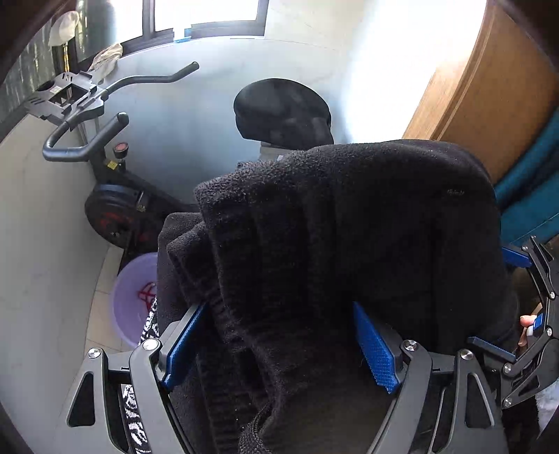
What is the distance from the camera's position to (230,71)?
56.1cm

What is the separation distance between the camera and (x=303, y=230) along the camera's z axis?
8.3 centimetres

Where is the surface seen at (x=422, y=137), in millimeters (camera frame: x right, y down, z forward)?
(188, -136, 213)

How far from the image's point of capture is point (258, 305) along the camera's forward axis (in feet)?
0.309

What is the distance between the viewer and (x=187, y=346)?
0.080 metres

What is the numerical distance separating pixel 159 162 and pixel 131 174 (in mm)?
336

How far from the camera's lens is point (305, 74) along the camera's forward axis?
583mm

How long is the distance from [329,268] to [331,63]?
2.553ft

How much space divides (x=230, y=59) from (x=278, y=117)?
16.09 inches

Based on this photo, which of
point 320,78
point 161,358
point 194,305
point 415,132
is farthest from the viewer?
point 320,78

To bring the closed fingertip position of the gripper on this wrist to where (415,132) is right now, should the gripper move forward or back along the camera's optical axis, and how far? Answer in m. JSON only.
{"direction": "forward", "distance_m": 0.095}

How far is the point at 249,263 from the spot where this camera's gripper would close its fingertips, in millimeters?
53

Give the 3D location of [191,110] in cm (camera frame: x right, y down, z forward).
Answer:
(-34.8, -50.5, 67.4)

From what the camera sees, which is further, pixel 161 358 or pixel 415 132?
pixel 415 132

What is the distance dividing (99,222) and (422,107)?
1.117 metres

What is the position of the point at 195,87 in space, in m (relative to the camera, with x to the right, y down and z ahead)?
(-0.311, -0.561, 0.595)

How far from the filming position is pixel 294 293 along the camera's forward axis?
97mm

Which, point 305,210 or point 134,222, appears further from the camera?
point 134,222

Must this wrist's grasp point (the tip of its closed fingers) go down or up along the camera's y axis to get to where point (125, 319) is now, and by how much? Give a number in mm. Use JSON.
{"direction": "down", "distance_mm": 318}

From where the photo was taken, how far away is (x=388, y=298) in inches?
4.38

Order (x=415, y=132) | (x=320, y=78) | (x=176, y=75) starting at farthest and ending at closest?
(x=320, y=78) → (x=176, y=75) → (x=415, y=132)

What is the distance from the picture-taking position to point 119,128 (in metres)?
0.231

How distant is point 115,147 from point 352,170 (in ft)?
2.232

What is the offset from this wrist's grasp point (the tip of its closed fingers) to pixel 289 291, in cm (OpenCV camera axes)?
(0.4, -1.1, -3.5)

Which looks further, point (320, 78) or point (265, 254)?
point (320, 78)

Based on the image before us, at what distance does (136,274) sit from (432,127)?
3.678ft

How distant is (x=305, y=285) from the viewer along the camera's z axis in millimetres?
97
